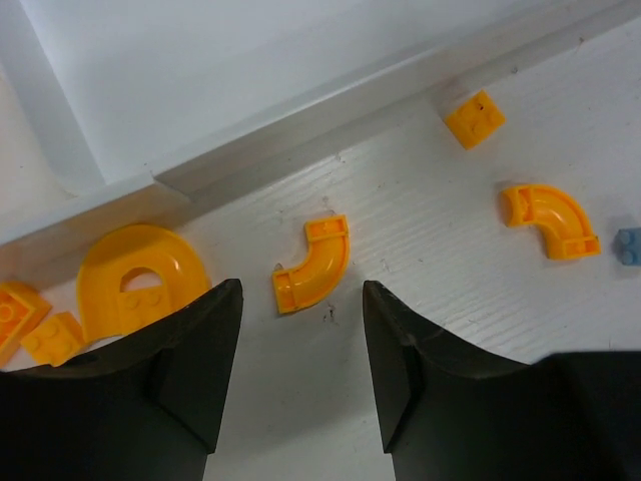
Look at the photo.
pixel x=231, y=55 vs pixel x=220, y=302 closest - Pixel x=220, y=302
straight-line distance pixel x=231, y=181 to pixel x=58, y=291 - 7.9 centimeters
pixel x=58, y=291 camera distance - 15.0 centimeters
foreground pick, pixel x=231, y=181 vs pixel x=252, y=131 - Pixel x=252, y=131
